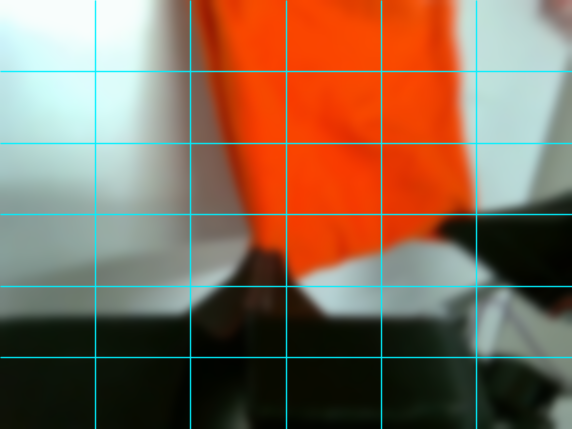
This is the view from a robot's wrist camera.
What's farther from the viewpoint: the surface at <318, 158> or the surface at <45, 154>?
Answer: surface at <318, 158>
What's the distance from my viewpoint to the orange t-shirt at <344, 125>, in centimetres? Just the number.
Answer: 25.2
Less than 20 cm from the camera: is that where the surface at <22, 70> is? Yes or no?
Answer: yes
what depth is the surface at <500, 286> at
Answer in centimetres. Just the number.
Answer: 64.1
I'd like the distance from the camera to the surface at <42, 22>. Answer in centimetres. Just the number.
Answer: 14.0
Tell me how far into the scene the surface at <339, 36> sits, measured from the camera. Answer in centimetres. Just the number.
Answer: 23.4
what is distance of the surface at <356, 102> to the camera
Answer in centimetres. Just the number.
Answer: 25.4
